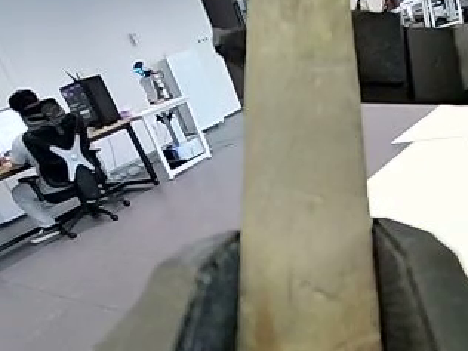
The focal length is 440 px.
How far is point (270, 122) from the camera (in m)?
0.103
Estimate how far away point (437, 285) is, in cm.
6.8
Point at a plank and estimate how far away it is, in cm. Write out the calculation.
Position in the image: (308, 331)
Edge pixels: (243, 222), (370, 222)
Apparent span = 370 - 243 = 127 px
Physical span ≈ 2.6 cm
Distance = focal length × physical span / apparent span = 440 × 2.6 / 127 = 9.0 cm
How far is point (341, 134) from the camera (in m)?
0.101
